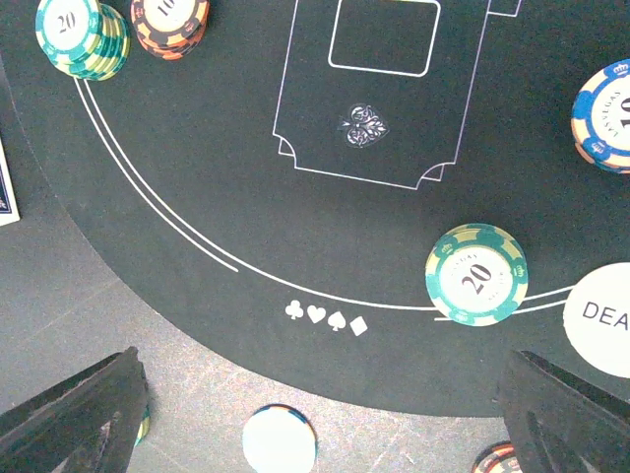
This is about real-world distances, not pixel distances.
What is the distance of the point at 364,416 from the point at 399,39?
17.9cm

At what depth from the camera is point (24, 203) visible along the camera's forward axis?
23.1 cm

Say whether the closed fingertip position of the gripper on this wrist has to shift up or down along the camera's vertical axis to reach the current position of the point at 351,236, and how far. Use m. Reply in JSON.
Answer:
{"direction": "up", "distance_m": 0.034}

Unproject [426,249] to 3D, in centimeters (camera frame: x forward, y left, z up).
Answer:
(17.5, -5.3, -0.5)

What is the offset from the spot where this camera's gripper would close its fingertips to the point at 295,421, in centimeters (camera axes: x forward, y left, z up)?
(10.0, 1.1, -6.0)

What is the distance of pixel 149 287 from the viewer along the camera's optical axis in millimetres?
212

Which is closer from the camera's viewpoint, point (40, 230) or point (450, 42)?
point (450, 42)

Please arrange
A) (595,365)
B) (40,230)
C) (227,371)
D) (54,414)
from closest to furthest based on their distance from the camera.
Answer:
(54,414) < (595,365) < (227,371) < (40,230)

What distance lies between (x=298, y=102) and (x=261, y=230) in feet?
0.211

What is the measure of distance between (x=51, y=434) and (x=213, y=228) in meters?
0.142

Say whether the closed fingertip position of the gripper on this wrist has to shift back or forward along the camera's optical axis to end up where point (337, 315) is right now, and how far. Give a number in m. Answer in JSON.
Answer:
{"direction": "forward", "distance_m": 0.092}

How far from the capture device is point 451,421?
180 millimetres

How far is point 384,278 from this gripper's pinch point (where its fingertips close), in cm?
9.2

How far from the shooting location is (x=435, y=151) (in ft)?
0.563

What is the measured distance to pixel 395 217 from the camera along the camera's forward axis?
0.583ft

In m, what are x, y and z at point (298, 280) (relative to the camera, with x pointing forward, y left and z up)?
(0.191, 0.006, -0.021)

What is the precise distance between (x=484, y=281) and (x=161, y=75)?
18.7cm

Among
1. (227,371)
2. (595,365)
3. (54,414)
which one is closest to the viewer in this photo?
(54,414)

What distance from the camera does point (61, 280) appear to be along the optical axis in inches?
8.97

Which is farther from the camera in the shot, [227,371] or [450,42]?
[227,371]

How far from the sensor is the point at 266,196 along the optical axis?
0.192 metres

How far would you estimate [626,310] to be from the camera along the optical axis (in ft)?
0.507

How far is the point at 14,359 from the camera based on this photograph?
241 millimetres

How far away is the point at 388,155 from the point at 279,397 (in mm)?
133

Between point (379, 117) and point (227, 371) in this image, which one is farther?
point (227, 371)

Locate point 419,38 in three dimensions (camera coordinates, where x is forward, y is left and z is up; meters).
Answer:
(0.170, -0.048, 0.089)

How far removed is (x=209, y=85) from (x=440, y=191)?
4.97 inches
